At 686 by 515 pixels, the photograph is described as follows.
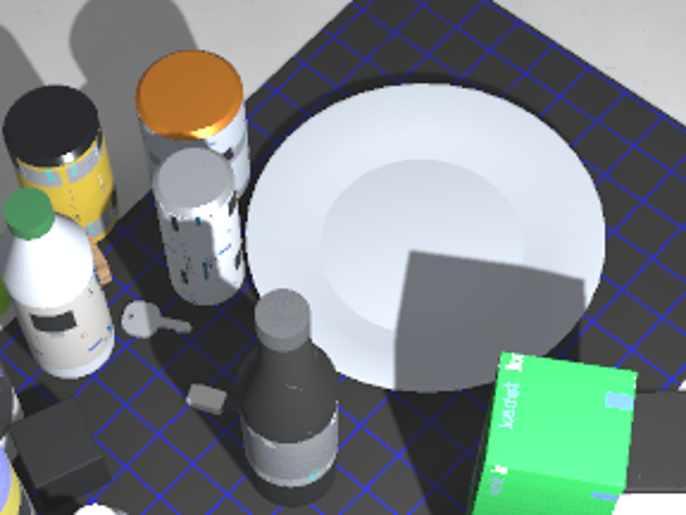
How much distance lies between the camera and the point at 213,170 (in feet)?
3.32

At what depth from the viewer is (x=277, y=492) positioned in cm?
102.1

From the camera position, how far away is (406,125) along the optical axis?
1171 mm

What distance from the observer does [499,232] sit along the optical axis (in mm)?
1138

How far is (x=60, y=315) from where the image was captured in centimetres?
100.3

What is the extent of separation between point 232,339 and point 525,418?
12.22 inches

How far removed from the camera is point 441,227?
1.14m

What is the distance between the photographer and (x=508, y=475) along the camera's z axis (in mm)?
842

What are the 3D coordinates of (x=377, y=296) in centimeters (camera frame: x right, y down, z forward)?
(2.4, 2.8, 111.4)

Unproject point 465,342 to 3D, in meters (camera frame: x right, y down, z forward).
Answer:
(0.083, 0.058, 1.093)

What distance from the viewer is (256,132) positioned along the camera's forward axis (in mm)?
1184

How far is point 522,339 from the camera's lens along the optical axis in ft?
3.56

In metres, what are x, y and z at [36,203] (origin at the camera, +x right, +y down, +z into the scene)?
(-0.184, -0.033, 0.940)
